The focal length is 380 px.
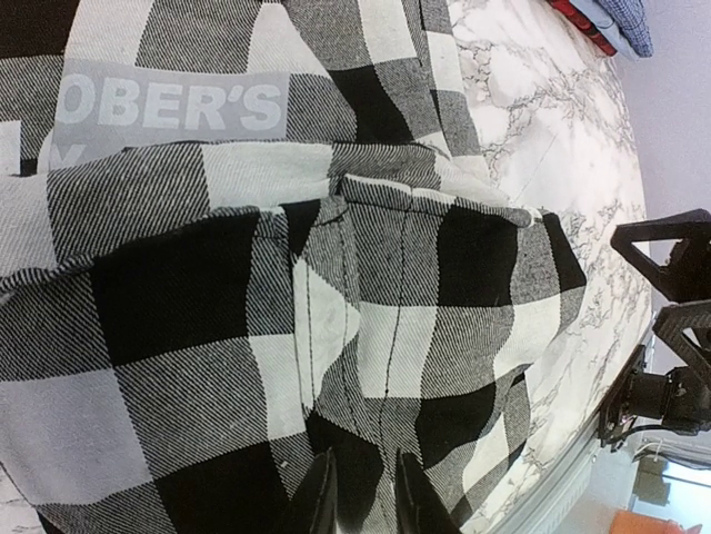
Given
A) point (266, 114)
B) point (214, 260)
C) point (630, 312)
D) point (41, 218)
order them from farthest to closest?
point (630, 312)
point (266, 114)
point (214, 260)
point (41, 218)

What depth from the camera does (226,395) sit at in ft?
0.318

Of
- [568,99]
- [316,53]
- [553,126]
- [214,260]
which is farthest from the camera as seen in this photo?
[568,99]

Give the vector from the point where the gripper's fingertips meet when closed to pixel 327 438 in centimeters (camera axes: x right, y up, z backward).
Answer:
(-1.3, -0.5, -3.0)

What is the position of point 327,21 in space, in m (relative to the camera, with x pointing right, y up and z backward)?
(-0.015, 0.104, -0.130)

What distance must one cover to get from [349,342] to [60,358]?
3.45 inches

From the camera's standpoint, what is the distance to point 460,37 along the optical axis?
0.207 metres

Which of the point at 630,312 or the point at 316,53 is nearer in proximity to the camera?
the point at 316,53

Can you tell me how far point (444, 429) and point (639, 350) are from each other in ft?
1.647

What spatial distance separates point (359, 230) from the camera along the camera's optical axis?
4.59 inches

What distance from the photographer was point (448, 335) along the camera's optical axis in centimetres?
12.8

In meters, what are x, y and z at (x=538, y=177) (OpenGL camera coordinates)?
(0.132, 0.073, -0.255)

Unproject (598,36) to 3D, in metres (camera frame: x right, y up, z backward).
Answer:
(0.304, 0.307, -0.350)

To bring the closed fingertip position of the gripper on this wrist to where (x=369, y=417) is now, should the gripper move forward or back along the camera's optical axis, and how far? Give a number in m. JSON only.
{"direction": "forward", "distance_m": 0.039}

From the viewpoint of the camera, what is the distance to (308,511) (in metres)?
0.065

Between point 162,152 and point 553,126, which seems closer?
point 162,152

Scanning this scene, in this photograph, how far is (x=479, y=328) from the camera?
133 millimetres

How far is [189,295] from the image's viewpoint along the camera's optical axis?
8.7 centimetres

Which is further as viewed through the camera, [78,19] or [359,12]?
[359,12]

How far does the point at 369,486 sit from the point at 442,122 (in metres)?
0.166

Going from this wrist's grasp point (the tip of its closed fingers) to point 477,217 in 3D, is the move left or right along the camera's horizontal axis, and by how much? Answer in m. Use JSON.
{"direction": "right", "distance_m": 0.040}

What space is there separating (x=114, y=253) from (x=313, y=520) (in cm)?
7.2

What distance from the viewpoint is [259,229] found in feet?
0.310

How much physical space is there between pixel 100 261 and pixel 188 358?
34mm

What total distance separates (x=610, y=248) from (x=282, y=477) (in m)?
0.402

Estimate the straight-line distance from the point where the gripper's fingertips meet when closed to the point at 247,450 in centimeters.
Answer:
3.9

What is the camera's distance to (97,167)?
0.070m
